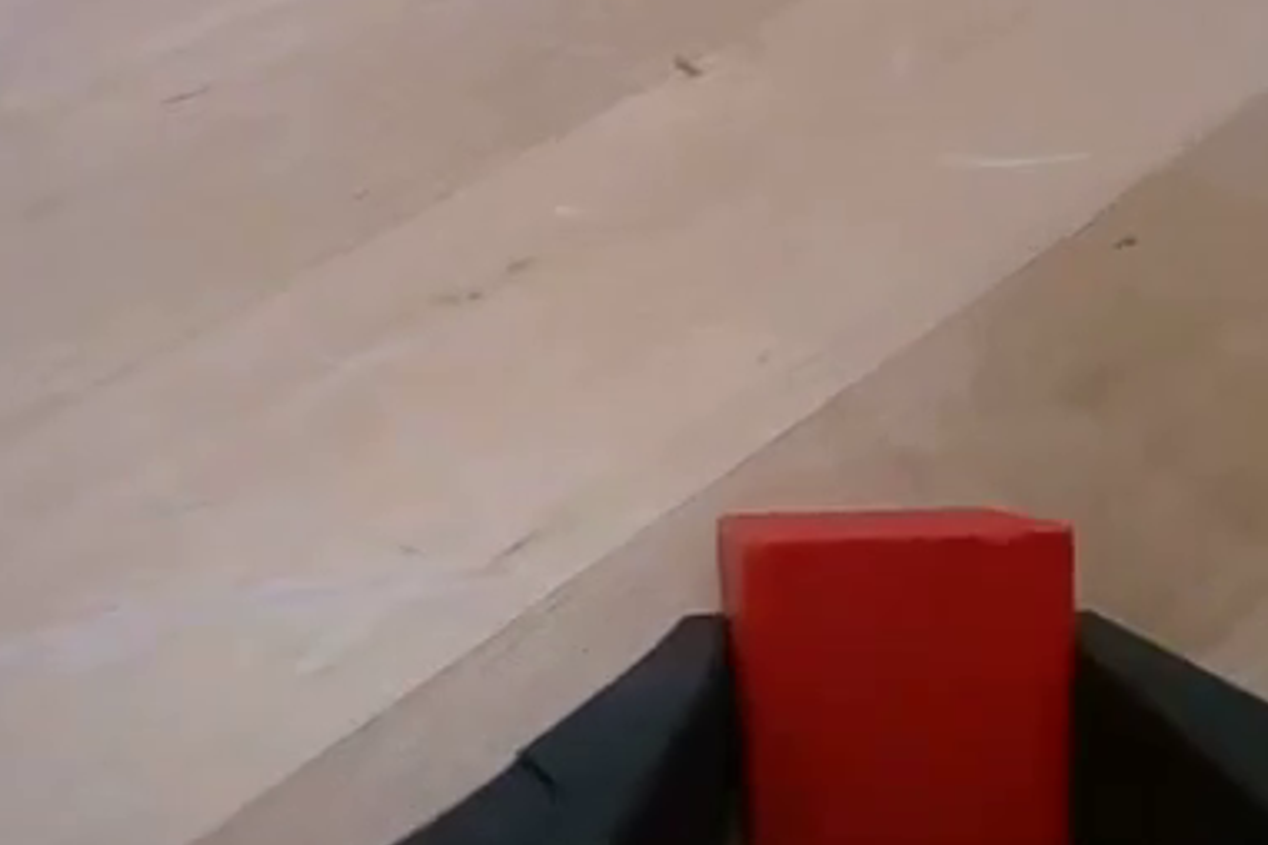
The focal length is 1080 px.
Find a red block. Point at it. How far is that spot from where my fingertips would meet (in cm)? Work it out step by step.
Where the fingertips would meet: at (877, 678), depth ≈ 11.0 cm
Red block: at (900, 780), depth ≈ 9.0 cm
Ahead = object depth - fingertip depth = 9.0 - 11.0 = -2.0 cm
Right of the fingertips ≈ 0.0 cm
Down from the fingertips ≈ 0.5 cm
Distance = √(ahead² + right² + down²) = √((-2.0)² + 0.0² + 0.5²) = 2.1 cm
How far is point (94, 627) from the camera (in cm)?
10.2
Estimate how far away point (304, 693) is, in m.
0.103
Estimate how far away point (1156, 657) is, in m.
0.091
